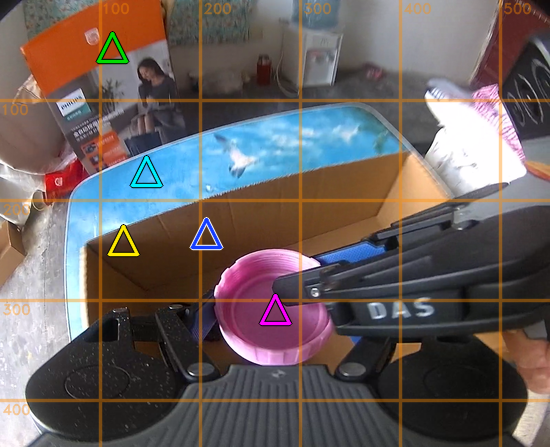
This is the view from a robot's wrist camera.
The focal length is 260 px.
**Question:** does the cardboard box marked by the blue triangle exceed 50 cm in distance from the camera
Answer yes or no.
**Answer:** no

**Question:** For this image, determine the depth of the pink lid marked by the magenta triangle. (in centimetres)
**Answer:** That's 14.2 cm.

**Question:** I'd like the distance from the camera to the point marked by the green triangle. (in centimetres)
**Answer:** That's 48.7 cm.

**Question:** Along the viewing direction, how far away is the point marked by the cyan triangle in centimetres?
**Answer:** Depth: 35.2 cm.

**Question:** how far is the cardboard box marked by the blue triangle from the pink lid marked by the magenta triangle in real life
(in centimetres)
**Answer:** They're about 10.9 cm apart.

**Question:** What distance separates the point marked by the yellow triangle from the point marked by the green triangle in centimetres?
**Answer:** roughly 73.0 cm

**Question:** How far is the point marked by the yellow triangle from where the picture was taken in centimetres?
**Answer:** About 18.3 cm.

